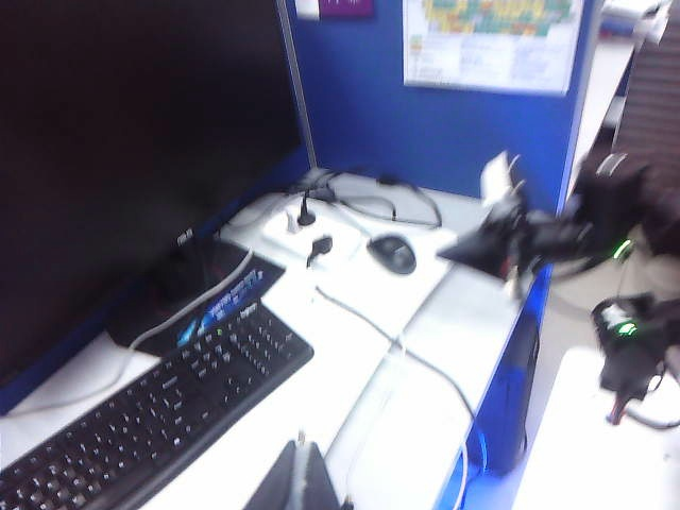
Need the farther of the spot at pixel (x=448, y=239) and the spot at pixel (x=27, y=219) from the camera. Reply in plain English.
It would be the spot at pixel (x=448, y=239).
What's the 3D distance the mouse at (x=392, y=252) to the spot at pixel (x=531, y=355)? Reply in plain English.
It's about 45.3 centimeters.
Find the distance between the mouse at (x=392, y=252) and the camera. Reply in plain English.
It's about 79.9 centimeters away.
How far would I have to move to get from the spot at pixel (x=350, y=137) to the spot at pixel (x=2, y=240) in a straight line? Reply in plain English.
approx 73.4 centimeters
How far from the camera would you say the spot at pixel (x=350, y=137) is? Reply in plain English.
The camera is 109.1 centimeters from the spot at pixel (x=350, y=137).
